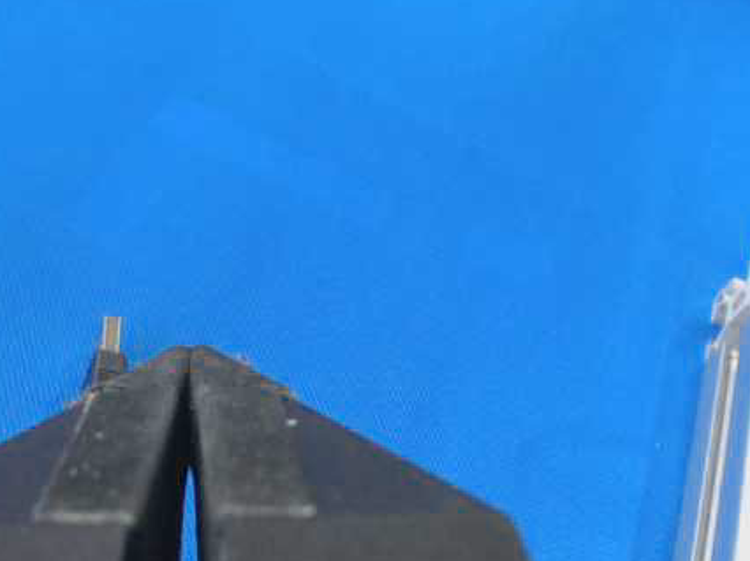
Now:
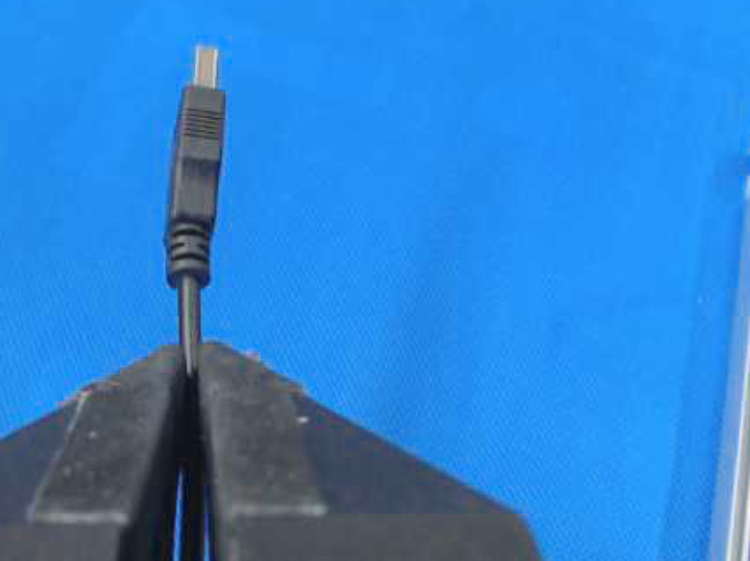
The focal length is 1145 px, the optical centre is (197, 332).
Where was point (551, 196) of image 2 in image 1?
[528, 330]
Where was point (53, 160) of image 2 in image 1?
[68, 226]
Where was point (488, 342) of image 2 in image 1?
[461, 452]
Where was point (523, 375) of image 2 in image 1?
[491, 487]
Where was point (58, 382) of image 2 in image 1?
hidden
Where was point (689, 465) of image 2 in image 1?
out of view
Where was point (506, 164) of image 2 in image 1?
[488, 295]
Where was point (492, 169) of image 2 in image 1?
[475, 298]
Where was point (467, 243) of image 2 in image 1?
[448, 360]
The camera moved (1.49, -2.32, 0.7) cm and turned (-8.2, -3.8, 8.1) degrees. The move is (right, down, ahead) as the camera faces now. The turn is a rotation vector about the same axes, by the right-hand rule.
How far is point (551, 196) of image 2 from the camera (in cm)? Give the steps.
In image 1: (528, 330)
Lens distortion: small
Without the rotation = (528, 330) rotated by (8.2, 3.8, -8.1) degrees = (602, 109)
Disparity in y = 109 − 196 = -87 px
Pixels from centre = 109 − 332 = -223 px
Depth = (focal length × move down − pixels from centre × move ahead) ÷ disparity = (1145 × (-2.32) − (-223) × 0.7) ÷ (-87) = (-2656.4 − (-156.1)) ÷ (-87) = -2500.3 ÷ (-87) = 28.7 cm
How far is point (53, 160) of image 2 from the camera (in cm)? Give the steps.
In image 1: (68, 226)
Lens distortion: small
Without the rotation = (68, 226) rotated by (8.2, 3.8, -8.1) degrees = (117, 73)
Disparity in y = 73 − 160 = -87 px
Pixels from centre = 73 − 332 = -259 px
Depth = (focal length × move down − pixels from centre × move ahead) ÷ disparity = (1145 × (-2.32) − (-259) × 0.7) ÷ (-87) = (-2656.4 − (-181.3)) ÷ (-87) = -2475.1 ÷ (-87) = 28.4 cm
